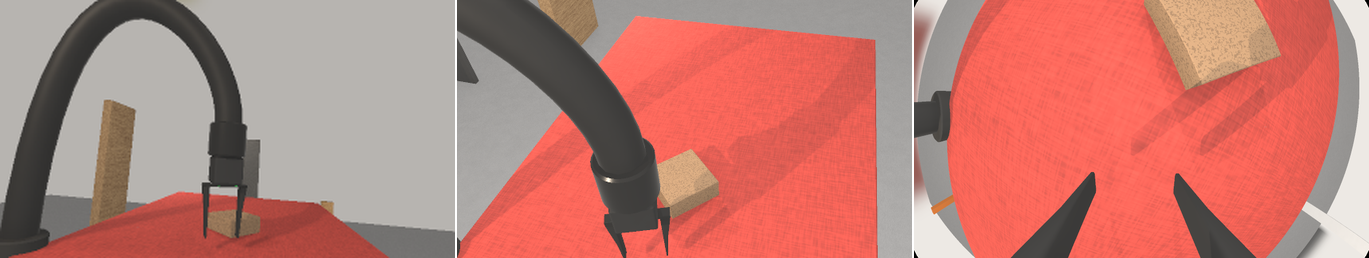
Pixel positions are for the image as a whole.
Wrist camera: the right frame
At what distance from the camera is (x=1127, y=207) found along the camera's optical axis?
147mm

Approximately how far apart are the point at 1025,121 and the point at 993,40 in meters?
0.125

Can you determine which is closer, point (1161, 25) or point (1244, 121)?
point (1161, 25)

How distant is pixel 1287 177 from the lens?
152 millimetres

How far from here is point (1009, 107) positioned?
0.129 metres

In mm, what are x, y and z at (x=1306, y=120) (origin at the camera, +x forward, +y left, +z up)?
(142, -237, 13)

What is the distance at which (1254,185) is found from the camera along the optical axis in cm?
14.9

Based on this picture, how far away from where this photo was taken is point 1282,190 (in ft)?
0.506

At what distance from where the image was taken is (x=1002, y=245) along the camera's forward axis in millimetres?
157

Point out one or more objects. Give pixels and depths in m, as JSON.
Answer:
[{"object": "box", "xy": [1212, 36], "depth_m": 0.091}]

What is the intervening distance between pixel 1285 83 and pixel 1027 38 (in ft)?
0.981

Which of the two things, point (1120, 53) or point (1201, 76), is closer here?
point (1201, 76)

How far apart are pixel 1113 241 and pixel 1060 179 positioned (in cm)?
9.5

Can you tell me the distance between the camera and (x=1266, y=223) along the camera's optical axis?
16.1 centimetres

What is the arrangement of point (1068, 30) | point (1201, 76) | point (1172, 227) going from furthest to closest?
point (1172, 227) > point (1068, 30) > point (1201, 76)

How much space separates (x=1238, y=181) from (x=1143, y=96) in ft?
0.447

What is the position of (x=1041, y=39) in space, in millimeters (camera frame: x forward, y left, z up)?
(121, 101, 90)

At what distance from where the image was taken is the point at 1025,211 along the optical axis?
0.146 m
